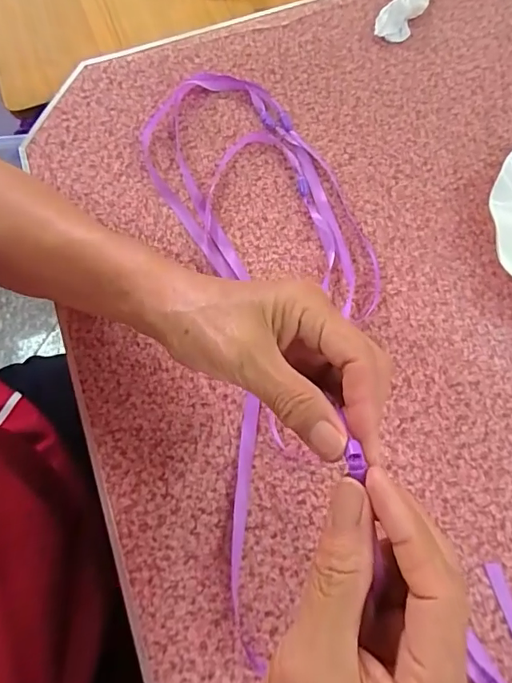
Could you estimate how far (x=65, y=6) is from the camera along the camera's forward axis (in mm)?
412

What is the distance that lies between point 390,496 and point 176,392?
0.184 meters

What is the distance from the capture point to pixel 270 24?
1.220 feet

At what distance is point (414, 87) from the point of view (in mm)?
363

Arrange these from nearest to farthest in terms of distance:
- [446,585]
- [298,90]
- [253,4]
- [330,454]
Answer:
1. [446,585]
2. [330,454]
3. [298,90]
4. [253,4]

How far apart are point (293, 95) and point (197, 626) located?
38.8 cm

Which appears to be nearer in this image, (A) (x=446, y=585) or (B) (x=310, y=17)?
(A) (x=446, y=585)

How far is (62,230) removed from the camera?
28.4cm

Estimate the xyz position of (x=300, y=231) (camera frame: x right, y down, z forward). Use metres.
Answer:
(0.036, -0.090, 0.357)

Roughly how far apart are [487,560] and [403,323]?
157mm

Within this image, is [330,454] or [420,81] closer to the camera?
[330,454]

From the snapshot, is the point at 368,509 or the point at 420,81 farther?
the point at 420,81

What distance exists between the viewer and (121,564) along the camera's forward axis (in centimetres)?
34.1

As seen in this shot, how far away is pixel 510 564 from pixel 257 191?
12.29 inches

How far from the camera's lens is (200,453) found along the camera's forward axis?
0.345m

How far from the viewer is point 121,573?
34.0 centimetres

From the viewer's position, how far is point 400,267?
35.2 cm

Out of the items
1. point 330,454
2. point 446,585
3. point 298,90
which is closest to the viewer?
point 446,585

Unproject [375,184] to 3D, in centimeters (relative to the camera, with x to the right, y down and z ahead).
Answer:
(10.0, -13.2, 35.8)

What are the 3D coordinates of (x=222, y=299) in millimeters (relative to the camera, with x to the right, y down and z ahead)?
(-16, -25, 243)

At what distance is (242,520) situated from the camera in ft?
1.118

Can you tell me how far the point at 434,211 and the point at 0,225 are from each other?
0.315m

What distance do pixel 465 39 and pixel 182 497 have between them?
17.59 inches
